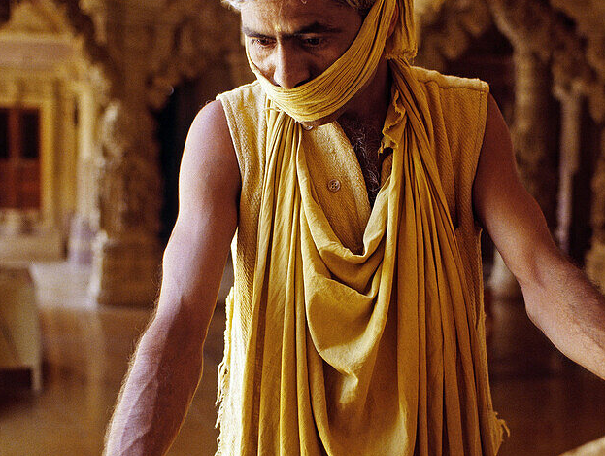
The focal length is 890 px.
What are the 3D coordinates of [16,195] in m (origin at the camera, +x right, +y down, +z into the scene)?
(-4.96, -0.55, 15.75)

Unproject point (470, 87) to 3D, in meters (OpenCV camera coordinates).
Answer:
(0.30, -0.25, 1.61)

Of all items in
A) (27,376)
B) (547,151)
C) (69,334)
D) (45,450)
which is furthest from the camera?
(547,151)

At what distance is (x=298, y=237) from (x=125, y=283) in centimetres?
926

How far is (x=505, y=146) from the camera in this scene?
1.58 meters

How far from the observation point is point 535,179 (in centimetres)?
1133

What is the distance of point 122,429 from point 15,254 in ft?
49.1

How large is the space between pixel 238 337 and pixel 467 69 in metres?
13.6

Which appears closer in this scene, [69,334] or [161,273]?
[161,273]

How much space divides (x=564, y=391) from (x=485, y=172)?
552 cm

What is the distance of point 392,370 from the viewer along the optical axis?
1.48m

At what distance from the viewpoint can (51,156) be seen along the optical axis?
611 inches

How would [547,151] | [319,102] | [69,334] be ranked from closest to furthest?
[319,102], [69,334], [547,151]

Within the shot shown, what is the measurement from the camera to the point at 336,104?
1428 mm

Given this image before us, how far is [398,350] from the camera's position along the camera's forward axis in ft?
4.72

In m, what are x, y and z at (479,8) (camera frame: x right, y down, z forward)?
(2.02, -2.51, 10.19)

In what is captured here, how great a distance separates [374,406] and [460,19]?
373 inches

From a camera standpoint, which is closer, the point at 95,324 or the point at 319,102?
the point at 319,102

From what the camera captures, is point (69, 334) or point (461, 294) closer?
point (461, 294)

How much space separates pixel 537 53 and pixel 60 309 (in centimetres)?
638

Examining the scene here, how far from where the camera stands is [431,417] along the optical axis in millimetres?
1476

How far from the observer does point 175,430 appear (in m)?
1.28

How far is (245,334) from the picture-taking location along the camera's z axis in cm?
151
